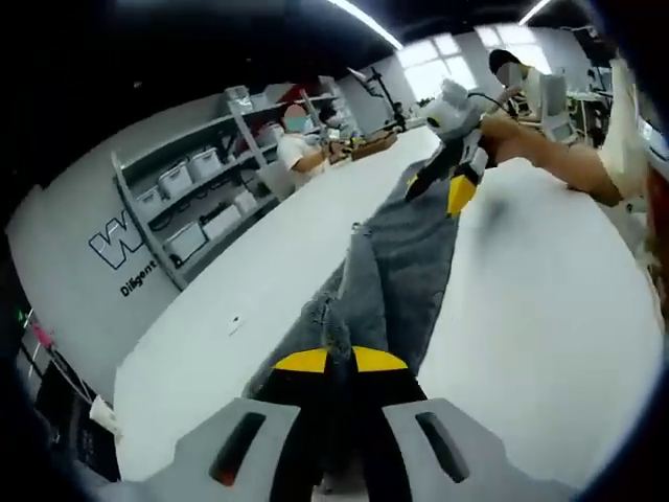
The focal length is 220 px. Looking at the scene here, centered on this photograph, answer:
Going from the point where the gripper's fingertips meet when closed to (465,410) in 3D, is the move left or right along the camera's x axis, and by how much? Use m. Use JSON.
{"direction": "right", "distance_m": 0.093}

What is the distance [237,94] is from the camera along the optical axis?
2.129 m

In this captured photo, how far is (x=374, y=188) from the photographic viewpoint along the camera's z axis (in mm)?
618

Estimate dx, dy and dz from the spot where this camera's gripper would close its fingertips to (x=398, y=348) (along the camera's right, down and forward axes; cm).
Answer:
(5.6, 3.8, 5.7)

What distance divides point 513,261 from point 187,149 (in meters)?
3.055

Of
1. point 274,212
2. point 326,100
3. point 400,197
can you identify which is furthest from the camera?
point 326,100

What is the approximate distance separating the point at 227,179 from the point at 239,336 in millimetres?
2924

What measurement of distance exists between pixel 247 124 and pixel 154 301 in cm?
264.9

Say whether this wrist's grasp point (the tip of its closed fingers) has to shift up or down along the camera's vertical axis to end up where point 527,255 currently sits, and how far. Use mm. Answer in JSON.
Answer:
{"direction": "up", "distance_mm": 45}

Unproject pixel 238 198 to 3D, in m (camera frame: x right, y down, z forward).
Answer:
(-1.200, -0.626, 2.408)

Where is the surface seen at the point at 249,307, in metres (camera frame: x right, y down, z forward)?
(-0.167, 0.107, 0.379)

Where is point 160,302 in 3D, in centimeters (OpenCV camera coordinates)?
(-194.9, 56.9, 178.0)

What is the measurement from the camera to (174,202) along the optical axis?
4.992ft

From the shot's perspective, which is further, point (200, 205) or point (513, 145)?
point (200, 205)

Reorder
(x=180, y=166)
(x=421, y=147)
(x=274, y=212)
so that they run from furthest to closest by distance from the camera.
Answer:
(x=180, y=166), (x=274, y=212), (x=421, y=147)

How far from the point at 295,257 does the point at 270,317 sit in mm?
173

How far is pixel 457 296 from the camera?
199 millimetres

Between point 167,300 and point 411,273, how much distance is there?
2.603 metres

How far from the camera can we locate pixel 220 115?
234.9 cm

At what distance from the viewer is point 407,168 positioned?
2.127 ft

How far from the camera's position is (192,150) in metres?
2.193

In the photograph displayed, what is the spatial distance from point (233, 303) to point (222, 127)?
2.673 m

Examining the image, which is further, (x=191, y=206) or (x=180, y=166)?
(x=191, y=206)

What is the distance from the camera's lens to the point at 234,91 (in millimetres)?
2085

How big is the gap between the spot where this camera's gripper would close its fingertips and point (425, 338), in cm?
10.1

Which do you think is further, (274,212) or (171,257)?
(171,257)

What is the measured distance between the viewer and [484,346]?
141 mm
